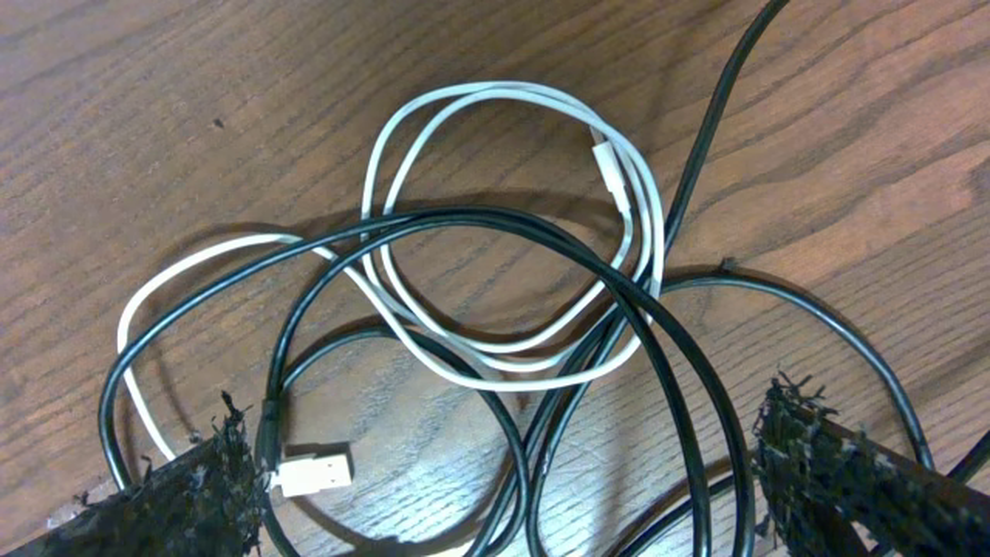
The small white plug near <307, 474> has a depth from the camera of 19 centimeters.
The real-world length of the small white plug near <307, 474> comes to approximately 3 centimeters.
